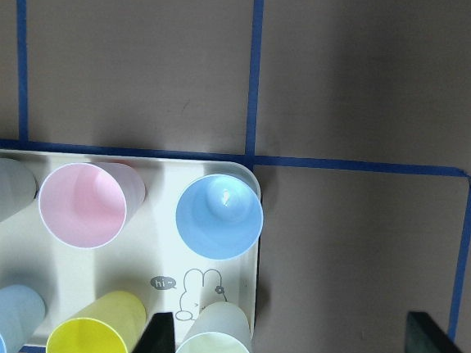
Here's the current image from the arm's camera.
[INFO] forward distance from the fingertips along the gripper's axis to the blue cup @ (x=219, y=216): 9.6 inches
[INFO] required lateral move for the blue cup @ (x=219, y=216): Left
